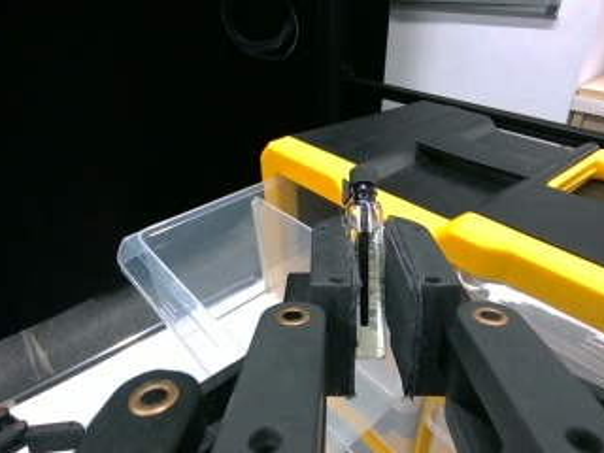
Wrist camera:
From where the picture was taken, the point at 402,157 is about 22.5 centimeters away.
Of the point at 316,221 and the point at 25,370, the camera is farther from the point at 25,370.
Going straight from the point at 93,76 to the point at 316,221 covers 103.3 centimeters.
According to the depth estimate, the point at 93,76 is 106.1 centimeters from the camera.
